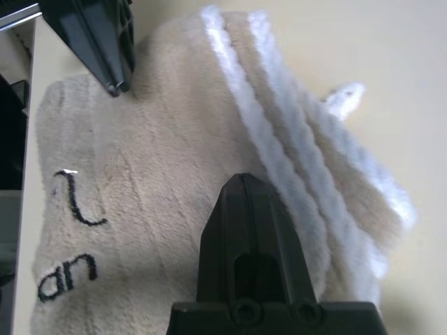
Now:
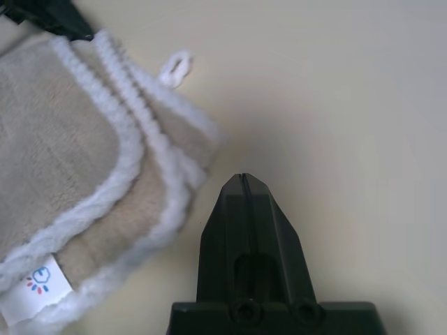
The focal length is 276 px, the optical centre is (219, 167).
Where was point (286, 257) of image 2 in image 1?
on the gripper
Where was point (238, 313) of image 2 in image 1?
on the gripper
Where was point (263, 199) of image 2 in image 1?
on the gripper
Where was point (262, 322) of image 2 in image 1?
on the gripper
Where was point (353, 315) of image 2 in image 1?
on the gripper
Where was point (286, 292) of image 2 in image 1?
on the gripper
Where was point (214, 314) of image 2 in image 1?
on the gripper
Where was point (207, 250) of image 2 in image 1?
on the gripper
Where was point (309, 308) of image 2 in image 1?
on the gripper
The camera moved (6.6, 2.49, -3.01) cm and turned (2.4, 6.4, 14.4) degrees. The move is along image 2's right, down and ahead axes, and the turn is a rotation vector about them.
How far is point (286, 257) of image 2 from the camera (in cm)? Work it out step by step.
In image 1: it moves with the camera, so can't triangulate
Depth ≈ 7.6 cm
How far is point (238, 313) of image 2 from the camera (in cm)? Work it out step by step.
In image 1: it moves with the camera, so can't triangulate
Depth ≈ 6.1 cm
